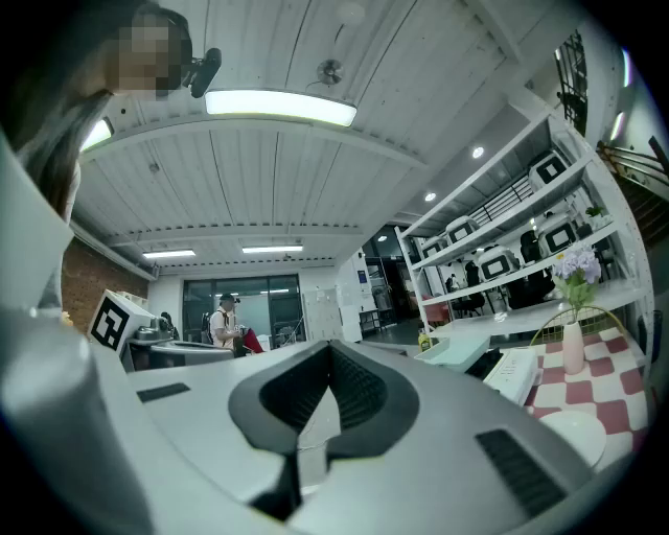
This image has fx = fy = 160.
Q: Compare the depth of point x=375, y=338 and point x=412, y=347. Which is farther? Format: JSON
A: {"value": "point x=375, y=338"}
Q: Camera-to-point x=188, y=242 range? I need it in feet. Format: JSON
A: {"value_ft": 9.2}
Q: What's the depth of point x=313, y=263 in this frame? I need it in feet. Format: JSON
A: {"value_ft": 16.8}
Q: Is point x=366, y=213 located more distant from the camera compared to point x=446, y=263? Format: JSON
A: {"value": true}
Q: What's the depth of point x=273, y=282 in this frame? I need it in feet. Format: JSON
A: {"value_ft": 15.8}
